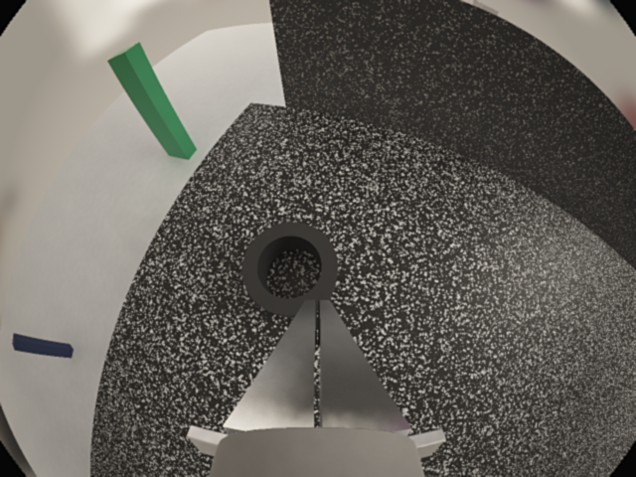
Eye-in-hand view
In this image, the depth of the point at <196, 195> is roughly three hundred seventy-two millimetres.
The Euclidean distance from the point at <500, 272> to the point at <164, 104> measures one thousand eight hundred seventy millimetres.
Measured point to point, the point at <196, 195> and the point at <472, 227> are four hundred seventy-eight millimetres apart.
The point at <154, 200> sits one thousand five hundred two millimetres from the camera.
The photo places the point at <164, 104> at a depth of one thousand one hundred seventy-one millimetres.
